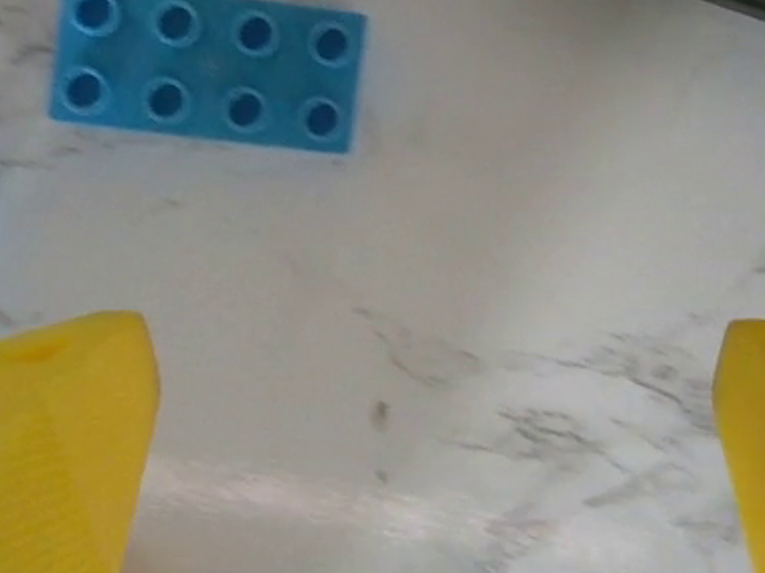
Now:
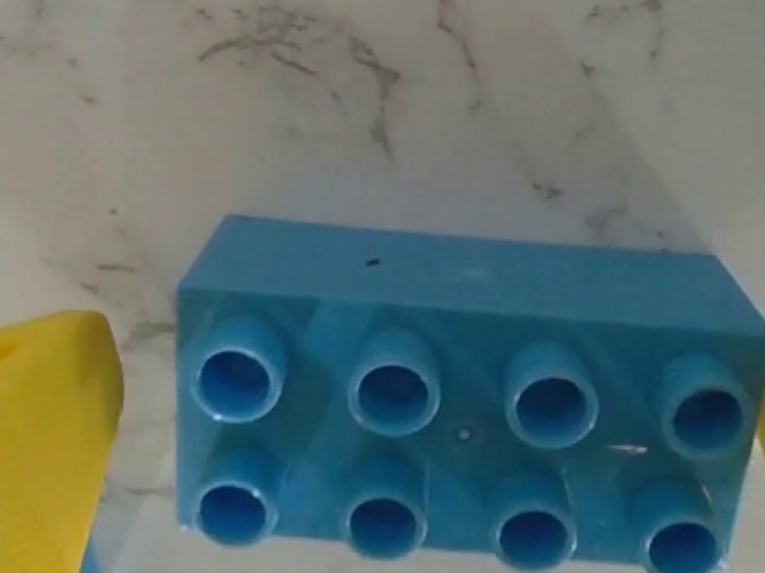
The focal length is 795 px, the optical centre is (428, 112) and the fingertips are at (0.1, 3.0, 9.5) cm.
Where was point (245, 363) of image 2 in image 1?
[100, 3]
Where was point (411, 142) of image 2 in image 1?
out of view
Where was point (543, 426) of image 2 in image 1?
[252, 47]
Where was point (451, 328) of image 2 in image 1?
[206, 2]
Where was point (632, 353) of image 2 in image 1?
[298, 17]
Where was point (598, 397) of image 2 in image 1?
[280, 38]
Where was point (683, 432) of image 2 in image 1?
[321, 52]
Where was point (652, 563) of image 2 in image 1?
[307, 127]
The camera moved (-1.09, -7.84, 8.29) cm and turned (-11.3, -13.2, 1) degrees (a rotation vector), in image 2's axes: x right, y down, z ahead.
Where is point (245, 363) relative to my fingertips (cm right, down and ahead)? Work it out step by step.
In image 1: (100, 3)
Lens distortion: small
Corrected for the turn = (100, 3) rotated by (11.3, 13.2, -1) degrees = (287, -147)
Disparity in y = -147 - 363 = -510 px
Pixels from centre = -147 - 112 = -259 px
Depth = (focal length × move down - pixels from centre × move ahead) / disparity = (795 × (-7.84) - (-259) × 8.29) / (-510) = (-6232.8 - (-2147.11)) / (-510) = -4085.69 / (-510) = 8.0 cm
Right of the camera = (x - centre x) × depth / focal length = (245 - 428) × 8.0 / 795 = -1.8 cm
Down from the camera = (y - centre y) × depth / focal length = (363 - 112) × 8.0 / 795 = 2.5 cm
Offset = (right, down, depth) - fingertips = (-1.8, 2.5, 8.0) - (0.1, 3.0, 9.5) = (-1.9, -0.5, -1.5) cm
Would the fingertips close on that exact spot? maybe
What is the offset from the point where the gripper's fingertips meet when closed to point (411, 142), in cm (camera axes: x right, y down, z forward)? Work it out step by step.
In image 1: out of view, so can't triangulate
Estimated depth ≈ 9.8 cm
Right of the camera = (x - centre x) × depth / focal length = (411 - 428) × 9.8 / 795 = -0.2 cm
Down from the camera = (y - centre y) × depth / focal length = (142 - 112) × 9.8 / 795 = 0.4 cm
Offset = (right, down, depth) - fingertips = (-0.2, 0.4, 9.8) - (0.1, 3.0, 9.5) = (-0.3, -2.6, 0.3) cm
Would the fingertips close on that exact spot? no
